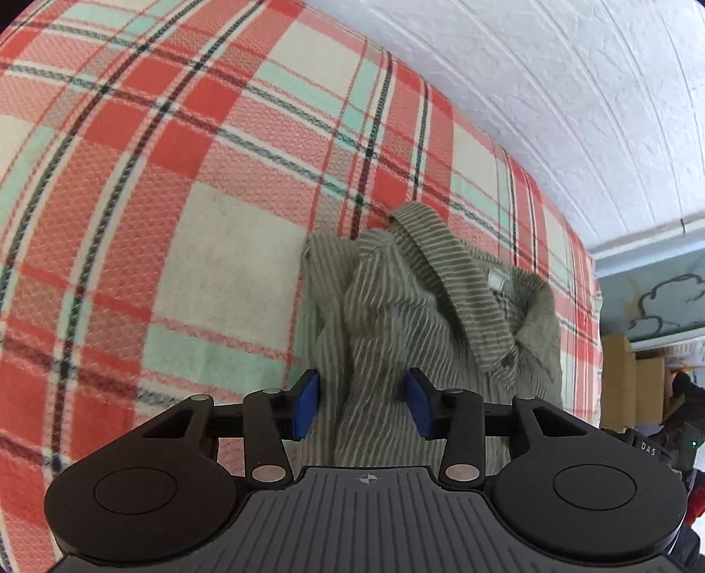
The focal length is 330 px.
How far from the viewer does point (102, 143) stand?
0.424 feet

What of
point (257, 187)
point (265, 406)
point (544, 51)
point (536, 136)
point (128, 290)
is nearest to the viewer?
point (265, 406)

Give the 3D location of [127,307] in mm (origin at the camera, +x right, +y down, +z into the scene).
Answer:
(-118, 5, 133)

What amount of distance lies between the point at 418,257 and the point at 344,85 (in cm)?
18.6

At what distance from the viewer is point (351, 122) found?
0.25 m

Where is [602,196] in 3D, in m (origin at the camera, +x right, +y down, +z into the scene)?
(0.460, -0.197, 0.492)

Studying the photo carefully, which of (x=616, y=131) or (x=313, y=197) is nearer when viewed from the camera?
(x=313, y=197)

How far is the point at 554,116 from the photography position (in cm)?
37.3

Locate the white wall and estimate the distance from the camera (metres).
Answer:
[528,88], 0.345 metres

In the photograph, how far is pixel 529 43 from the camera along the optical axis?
0.28 meters

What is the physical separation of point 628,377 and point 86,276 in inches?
54.39

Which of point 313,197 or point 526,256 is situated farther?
point 526,256

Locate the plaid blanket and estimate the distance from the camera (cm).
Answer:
(176, 176), 15.8 cm

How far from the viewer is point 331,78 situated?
9.53 inches

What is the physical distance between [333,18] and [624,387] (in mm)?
1259

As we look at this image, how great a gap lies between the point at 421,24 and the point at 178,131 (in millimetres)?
319

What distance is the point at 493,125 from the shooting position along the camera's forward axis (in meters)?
0.42

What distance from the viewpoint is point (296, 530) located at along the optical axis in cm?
4.5

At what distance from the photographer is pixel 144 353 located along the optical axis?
0.441ft

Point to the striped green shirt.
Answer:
(422, 308)
